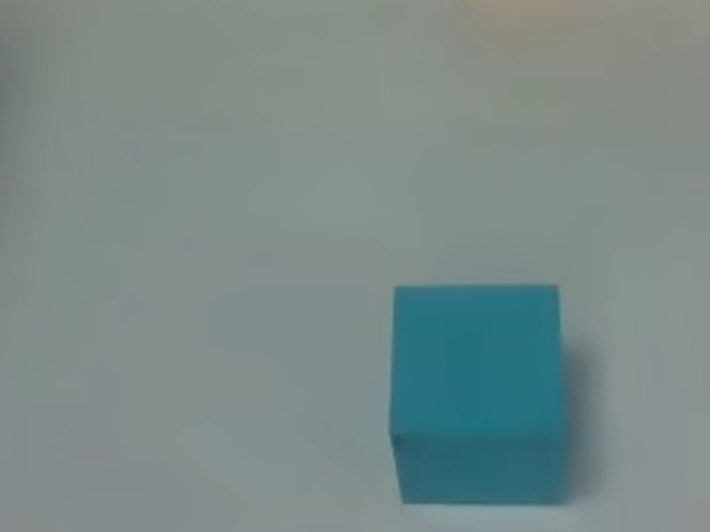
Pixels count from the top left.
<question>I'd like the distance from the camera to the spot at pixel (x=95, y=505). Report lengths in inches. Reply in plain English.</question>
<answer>Close to 15.3 inches.</answer>
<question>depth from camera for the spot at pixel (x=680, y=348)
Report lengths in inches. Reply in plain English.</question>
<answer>16.1 inches or so.</answer>
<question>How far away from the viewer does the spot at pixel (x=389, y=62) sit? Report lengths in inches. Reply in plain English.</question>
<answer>18.7 inches, roughly.</answer>
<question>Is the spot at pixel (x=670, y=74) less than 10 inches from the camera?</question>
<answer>No.</answer>
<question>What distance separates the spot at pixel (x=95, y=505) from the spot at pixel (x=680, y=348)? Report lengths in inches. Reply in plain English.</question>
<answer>Roughly 6.2 inches.</answer>
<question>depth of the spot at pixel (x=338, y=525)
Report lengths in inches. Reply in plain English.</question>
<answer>About 15.1 inches.</answer>
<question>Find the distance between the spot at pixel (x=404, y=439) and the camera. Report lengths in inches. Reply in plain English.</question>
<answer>I'd say 14.1 inches.</answer>
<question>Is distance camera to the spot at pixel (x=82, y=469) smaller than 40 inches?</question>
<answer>Yes.</answer>
